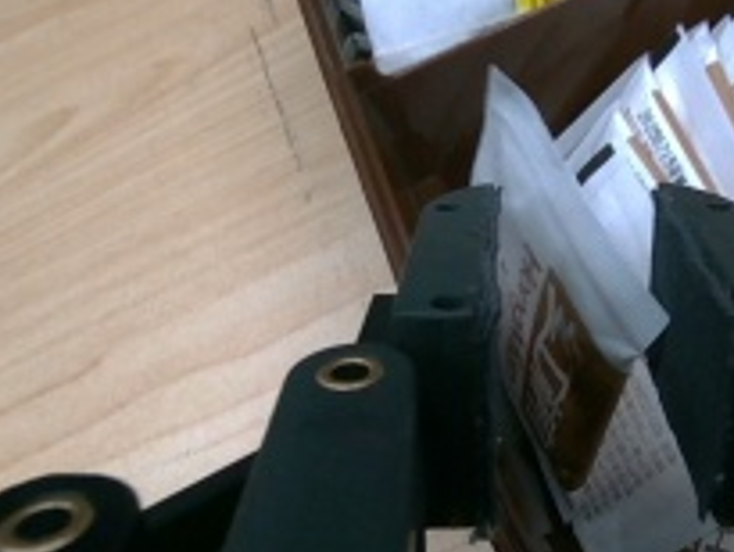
Measured from the camera, is the spot at pixel (x=388, y=478) farther than the spot at pixel (x=320, y=105)? (yes/no)
Answer: no
What's the spatial distance between the spot at pixel (x=642, y=73) and the spot at pixel (x=388, y=478)? No need to be exact.
Answer: 11 cm
Looking from the camera, how much further away is the spot at pixel (x=635, y=102) than the spot at pixel (x=309, y=414)? No need to be exact.
Answer: 7 cm
How far off is the spot at pixel (x=435, y=327) from whoever took this picture? No need to be exact.
Answer: 8 cm
Depth estimate for the spot at pixel (x=642, y=73), please. No need to be exact.
Answer: 15 cm
Please verify whether the lens is less than 10 cm from the spot at pixel (x=87, y=489). (yes/no)
Answer: yes
Distance from the spot at pixel (x=87, y=489) to the spot at pixel (x=435, y=327)? No need to be exact.
Answer: 3 cm
